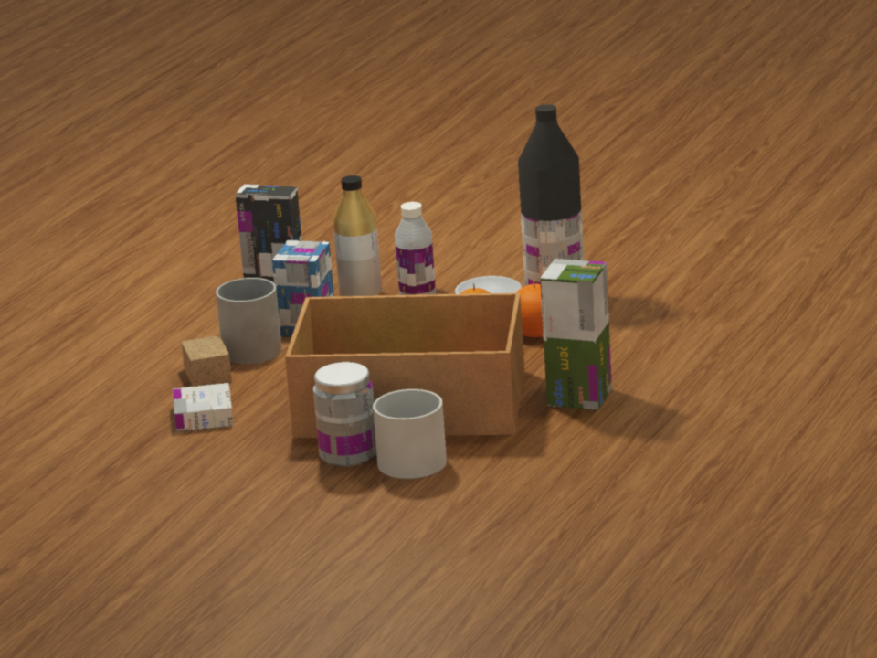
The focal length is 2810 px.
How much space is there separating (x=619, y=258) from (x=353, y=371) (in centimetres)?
74.0

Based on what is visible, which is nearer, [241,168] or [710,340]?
[710,340]

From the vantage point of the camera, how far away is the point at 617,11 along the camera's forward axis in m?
5.421

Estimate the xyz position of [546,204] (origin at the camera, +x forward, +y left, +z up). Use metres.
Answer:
(4.015, -0.155, 0.178)

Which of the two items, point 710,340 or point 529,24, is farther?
point 529,24

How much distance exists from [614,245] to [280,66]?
1.132 m

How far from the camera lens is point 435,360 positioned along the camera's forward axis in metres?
3.716

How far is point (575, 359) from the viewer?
3781mm

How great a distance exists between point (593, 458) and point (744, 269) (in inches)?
25.84

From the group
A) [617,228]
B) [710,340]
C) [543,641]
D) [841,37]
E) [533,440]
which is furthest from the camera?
[841,37]

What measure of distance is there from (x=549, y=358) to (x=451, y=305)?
18.1cm

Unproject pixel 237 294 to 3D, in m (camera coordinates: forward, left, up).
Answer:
(4.058, 0.290, 0.050)

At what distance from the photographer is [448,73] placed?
5144mm

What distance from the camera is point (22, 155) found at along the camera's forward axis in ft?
16.026

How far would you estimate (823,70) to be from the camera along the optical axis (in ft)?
16.477

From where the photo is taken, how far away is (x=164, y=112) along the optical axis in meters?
5.045

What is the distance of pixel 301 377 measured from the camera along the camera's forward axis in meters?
3.745
